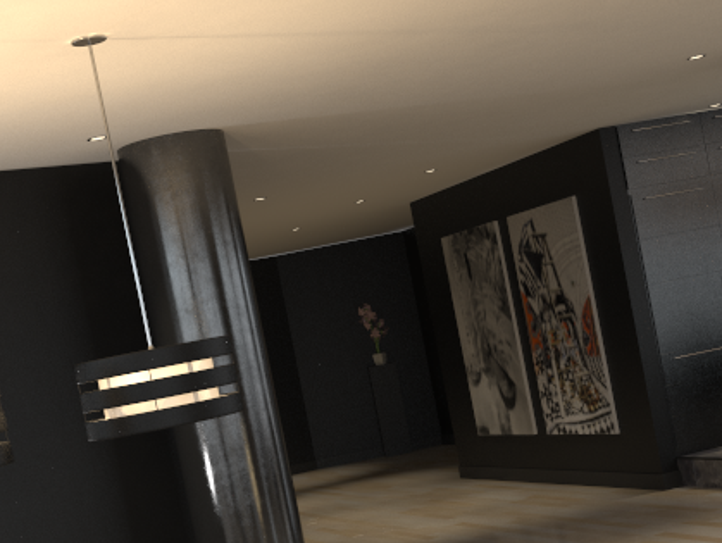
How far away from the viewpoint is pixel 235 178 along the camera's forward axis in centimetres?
1000

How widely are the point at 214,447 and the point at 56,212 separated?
146cm

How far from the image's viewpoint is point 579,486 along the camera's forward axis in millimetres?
12474

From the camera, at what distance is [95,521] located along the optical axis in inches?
300

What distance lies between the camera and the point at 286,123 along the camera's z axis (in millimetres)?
8009

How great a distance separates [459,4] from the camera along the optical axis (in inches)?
231

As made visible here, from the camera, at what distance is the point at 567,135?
455 inches

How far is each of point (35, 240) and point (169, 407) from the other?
120 inches

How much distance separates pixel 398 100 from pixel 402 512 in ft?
18.9

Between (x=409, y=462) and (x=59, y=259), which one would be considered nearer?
(x=59, y=259)

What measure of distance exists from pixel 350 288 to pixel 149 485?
11.3 metres

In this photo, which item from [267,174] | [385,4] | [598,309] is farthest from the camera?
[598,309]

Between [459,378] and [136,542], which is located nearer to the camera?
[136,542]

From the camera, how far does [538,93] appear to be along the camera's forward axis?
8879mm

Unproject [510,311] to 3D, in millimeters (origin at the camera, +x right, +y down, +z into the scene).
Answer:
(1288, 349, 13183)

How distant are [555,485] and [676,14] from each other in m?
6.49

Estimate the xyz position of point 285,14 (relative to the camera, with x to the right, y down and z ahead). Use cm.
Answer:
(-27, -89, 541)

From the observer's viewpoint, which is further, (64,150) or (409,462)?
(409,462)

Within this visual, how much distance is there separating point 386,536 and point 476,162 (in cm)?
305

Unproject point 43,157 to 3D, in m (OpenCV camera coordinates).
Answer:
(-1.56, -0.55, 7.50)

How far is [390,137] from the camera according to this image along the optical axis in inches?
373

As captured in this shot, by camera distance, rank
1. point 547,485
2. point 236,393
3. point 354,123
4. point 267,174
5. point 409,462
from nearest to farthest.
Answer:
point 236,393, point 354,123, point 267,174, point 547,485, point 409,462

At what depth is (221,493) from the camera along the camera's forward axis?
749 centimetres
